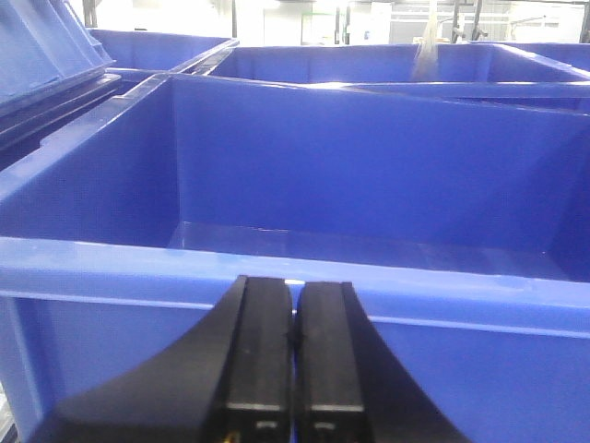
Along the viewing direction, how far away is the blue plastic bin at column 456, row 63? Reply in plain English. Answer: The camera sees the blue plastic bin at column 456, row 63 at a depth of 79.3 centimeters.
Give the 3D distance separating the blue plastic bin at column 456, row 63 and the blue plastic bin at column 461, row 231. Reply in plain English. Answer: From the blue plastic bin at column 456, row 63 to the blue plastic bin at column 461, row 231 it is 38.9 centimeters.
